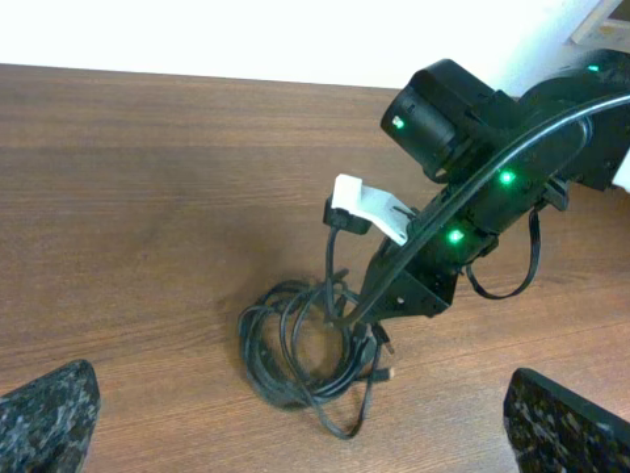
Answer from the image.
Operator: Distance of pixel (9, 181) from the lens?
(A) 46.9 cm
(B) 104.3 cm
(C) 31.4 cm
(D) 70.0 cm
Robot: (A) 46.9 cm
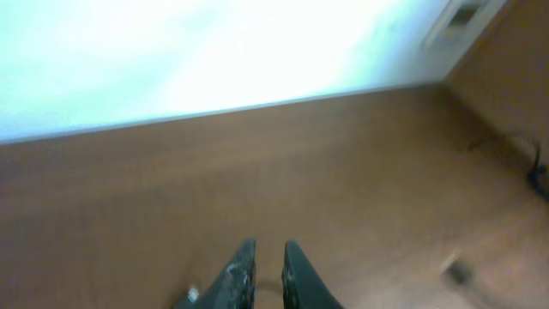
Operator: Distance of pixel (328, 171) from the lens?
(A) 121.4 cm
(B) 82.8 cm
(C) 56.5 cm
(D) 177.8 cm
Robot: (C) 56.5 cm
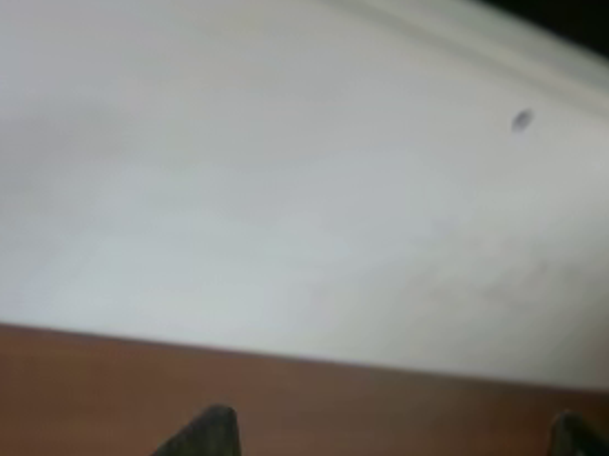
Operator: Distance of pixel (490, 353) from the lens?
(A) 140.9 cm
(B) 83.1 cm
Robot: (B) 83.1 cm
